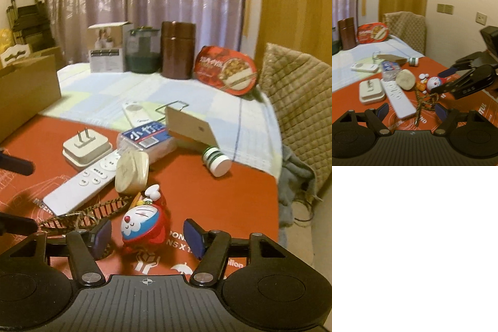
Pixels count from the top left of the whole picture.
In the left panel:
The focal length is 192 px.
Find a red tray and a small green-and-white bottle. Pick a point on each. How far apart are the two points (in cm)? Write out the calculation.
Red tray: pixel (227, 69), depth ~ 44.9 cm
Small green-and-white bottle: pixel (215, 158), depth ~ 24.2 cm
Offset across the image ~ 31.5 cm
Depth offset = 44.9 - 24.2 = 20.7 cm
Distance = sqrt(offset across the image**2 + depth offset**2) = sqrt(31.5**2 + 20.7**2) = 37.7 cm
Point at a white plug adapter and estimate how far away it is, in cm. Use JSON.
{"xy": [86, 149], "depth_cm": 25.6}
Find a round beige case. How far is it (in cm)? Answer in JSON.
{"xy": [132, 171], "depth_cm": 20.8}
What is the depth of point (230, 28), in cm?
95.5
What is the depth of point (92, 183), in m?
0.227
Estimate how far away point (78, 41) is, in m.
1.430
